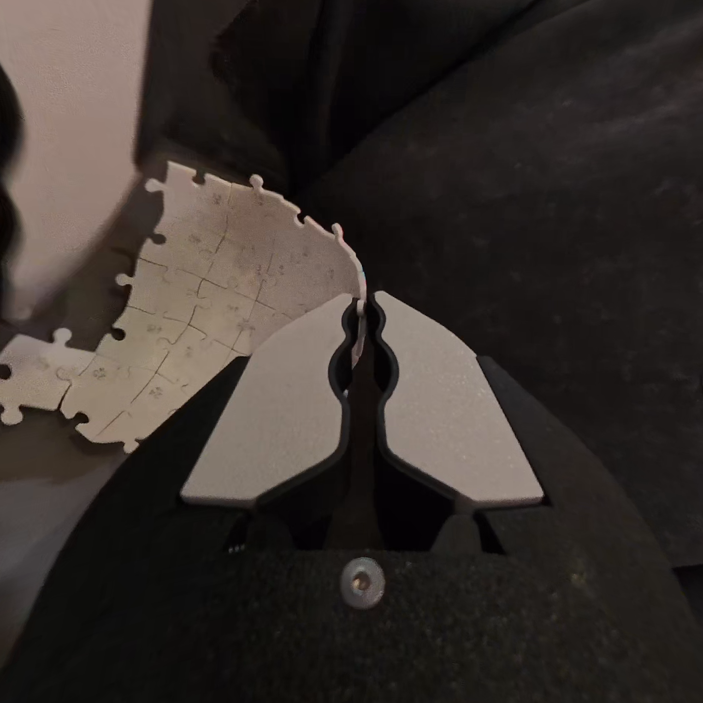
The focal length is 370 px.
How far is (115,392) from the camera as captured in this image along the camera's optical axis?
16.5cm

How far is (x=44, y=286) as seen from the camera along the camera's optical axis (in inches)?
4.00

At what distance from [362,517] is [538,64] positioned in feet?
1.109

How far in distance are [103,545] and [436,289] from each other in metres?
0.247

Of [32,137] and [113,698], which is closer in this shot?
[113,698]

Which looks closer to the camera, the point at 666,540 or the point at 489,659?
the point at 489,659

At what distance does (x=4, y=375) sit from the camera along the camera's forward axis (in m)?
0.136

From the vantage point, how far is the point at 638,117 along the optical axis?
21.8 cm

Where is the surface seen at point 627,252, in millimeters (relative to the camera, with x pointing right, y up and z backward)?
(171, 62, -217)

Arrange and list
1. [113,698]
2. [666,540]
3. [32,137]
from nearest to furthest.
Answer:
[113,698], [32,137], [666,540]

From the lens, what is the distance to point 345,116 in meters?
0.297

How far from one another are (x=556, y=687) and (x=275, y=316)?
16.7 centimetres

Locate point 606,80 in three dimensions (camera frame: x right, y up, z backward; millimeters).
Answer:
(173, 183, -229)

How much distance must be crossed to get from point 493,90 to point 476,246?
120mm

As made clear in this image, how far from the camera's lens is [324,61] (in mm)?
264

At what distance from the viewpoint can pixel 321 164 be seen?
319 mm

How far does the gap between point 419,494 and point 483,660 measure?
2.6 cm

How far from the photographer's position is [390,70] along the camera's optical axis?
273 mm

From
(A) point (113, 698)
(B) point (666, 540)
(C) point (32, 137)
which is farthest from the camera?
(B) point (666, 540)

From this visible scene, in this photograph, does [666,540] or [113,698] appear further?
[666,540]

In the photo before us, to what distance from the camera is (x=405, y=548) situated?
0.221 m

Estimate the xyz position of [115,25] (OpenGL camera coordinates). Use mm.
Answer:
(-48, 67, -73)

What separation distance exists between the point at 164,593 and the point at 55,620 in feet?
0.050
